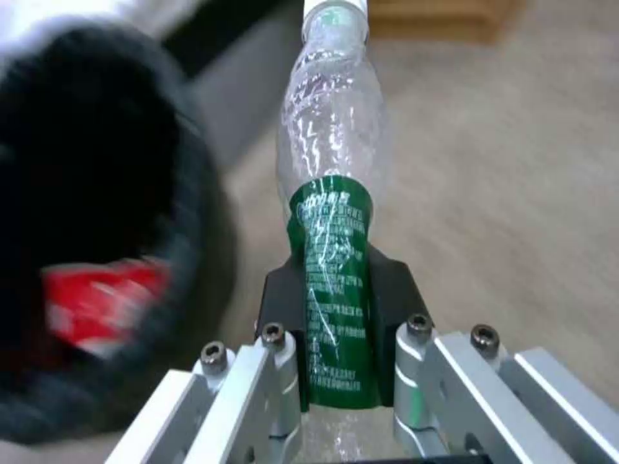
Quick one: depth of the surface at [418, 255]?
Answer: 0.502 meters.
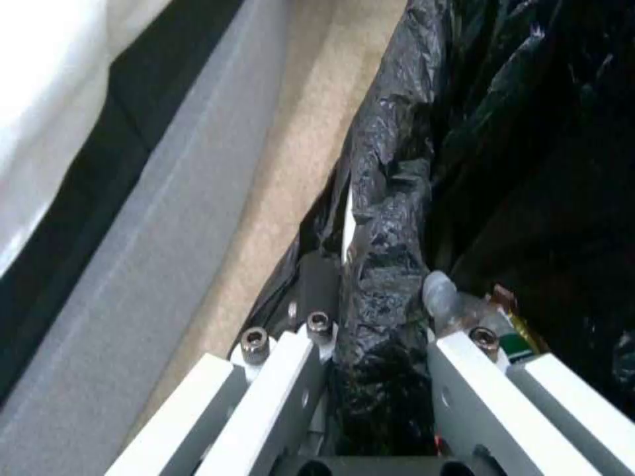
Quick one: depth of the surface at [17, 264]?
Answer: 0.287 meters.
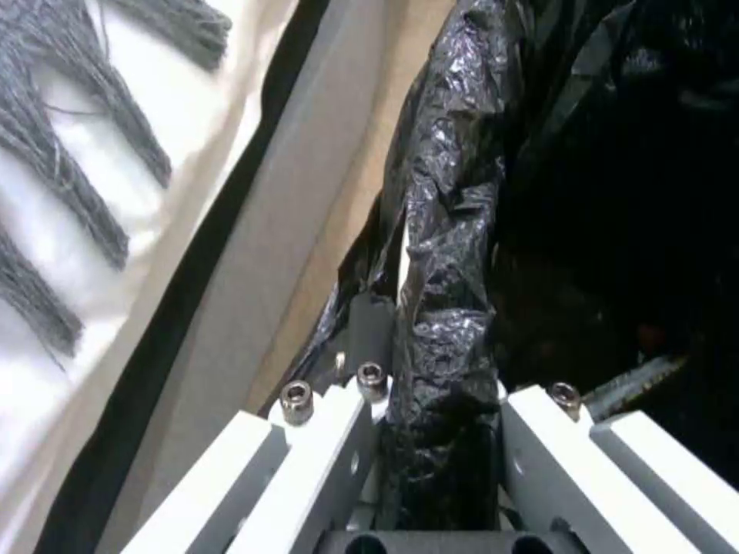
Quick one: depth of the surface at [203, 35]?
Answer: 0.299 meters.
